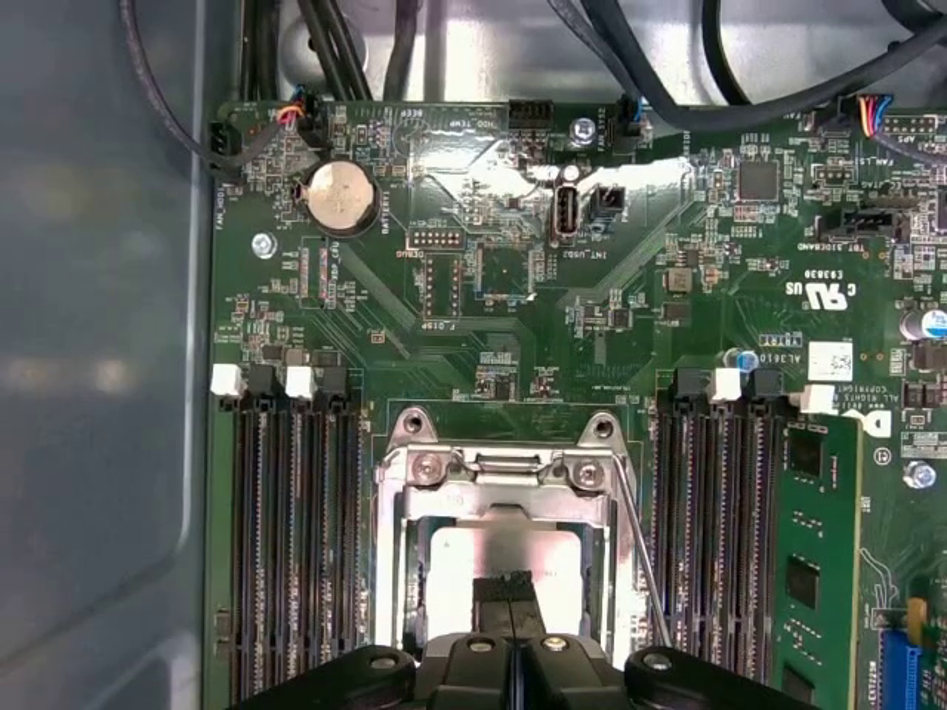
Looking at the chip seen at <758, 176>, how wide is it? Answer: ~0.011 m.
